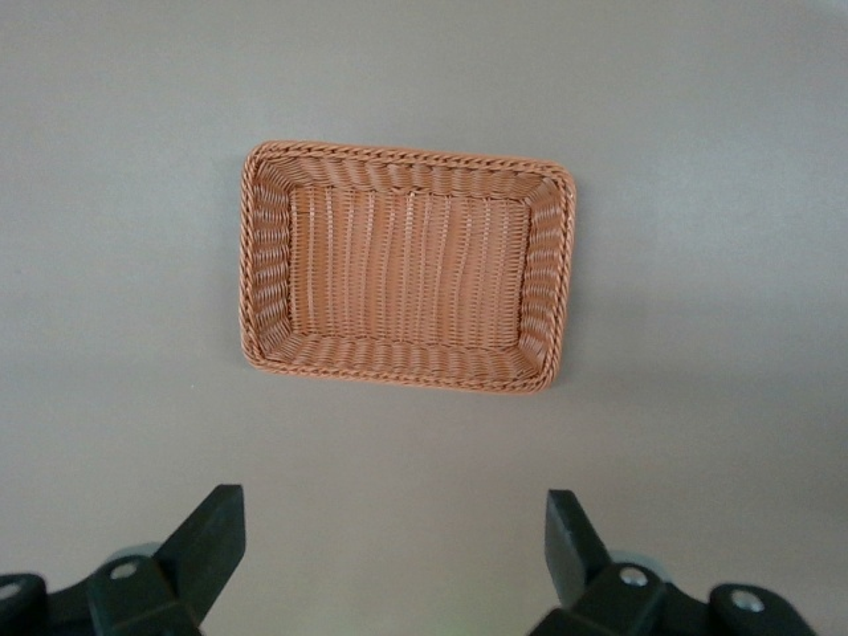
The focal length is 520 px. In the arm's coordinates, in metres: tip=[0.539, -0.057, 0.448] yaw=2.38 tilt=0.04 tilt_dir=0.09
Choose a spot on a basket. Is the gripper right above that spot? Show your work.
Basket: pixel (253, 265)
Going straight down, the gripper lands at: (431, 330)
Error right in the picture ≈ -0.187 m
Error up in the picture ≈ 0.079 m
Picture right, in the arm's axes = (cos(yaw), sin(yaw)) = (cos(2.38), sin(2.38)) = (-0.724, 0.690)
Picture up, in the arm's axes = (-sin(yaw), cos(yaw)) = (-0.690, -0.724)
Move = error right × picture right + error up × picture up = -0.187 × (-0.724, 0.690) + 0.079 × (-0.690, -0.724) = (0.081, -0.186) m
Target = tip + move = (0.539, -0.057) + (0.081, -0.186) = (0.620, -0.243) m
Distance to move = √(0.081² + (-0.186)²) = 0.203 m
Lined up (within 0.02 m)? 0.203 ≥ 0.02, so no
